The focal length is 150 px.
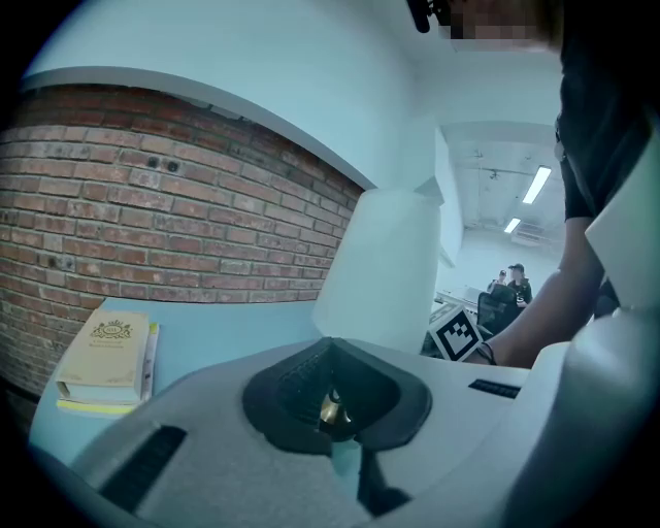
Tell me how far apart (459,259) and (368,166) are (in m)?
5.12

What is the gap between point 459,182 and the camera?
2.42 m

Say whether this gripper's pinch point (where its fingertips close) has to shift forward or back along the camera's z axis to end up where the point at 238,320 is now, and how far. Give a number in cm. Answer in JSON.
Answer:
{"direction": "forward", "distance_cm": 36.4}

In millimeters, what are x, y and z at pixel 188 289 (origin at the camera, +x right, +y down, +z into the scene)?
(-494, 96, 428)

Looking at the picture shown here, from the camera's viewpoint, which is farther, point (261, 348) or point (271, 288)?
point (271, 288)

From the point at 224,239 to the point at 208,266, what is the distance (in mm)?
110

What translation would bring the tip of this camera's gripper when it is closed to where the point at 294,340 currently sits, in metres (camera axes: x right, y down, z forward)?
(-0.124, 0.202, 0.355)

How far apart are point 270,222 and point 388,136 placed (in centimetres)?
83.6

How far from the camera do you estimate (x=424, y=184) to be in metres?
0.81

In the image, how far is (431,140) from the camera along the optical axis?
74.5cm

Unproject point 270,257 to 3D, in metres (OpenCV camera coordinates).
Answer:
(-0.247, -0.019, 0.622)

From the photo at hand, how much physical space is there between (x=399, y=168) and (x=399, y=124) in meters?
0.34

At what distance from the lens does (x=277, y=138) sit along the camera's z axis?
510 millimetres

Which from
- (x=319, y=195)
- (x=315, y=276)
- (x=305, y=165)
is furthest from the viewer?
(x=315, y=276)

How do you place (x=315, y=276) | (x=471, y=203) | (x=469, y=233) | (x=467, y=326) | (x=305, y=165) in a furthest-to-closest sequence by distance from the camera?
(x=469, y=233) → (x=471, y=203) → (x=315, y=276) → (x=305, y=165) → (x=467, y=326)

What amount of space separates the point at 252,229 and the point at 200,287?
28.5 centimetres

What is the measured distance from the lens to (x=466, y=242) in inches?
154.82

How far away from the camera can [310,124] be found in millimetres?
448

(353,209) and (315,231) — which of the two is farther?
(353,209)

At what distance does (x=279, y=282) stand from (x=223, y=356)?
15.63 inches

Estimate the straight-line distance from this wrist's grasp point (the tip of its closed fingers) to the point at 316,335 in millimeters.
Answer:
472

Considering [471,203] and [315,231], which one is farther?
[471,203]

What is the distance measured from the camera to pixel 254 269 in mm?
586

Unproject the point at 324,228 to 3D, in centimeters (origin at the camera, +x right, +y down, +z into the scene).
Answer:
(-3.1, -16.9, 77.5)

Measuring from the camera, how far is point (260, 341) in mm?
412

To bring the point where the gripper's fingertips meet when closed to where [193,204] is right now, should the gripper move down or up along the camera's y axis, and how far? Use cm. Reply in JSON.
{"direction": "up", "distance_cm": 23.8}

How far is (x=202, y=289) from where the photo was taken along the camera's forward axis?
1.522 ft
